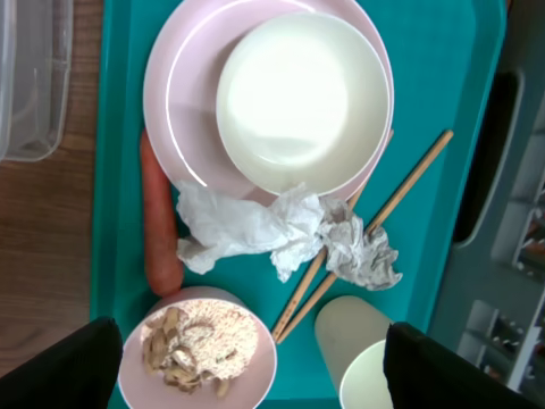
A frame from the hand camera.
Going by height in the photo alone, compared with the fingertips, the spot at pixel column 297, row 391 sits lower.
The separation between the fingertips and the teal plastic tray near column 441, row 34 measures 30.8 cm.
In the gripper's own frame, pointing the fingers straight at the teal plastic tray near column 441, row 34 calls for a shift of 15.3 cm right and 6.6 cm up.
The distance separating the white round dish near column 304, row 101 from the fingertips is 22.8 cm.
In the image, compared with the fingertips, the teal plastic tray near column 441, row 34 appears higher.
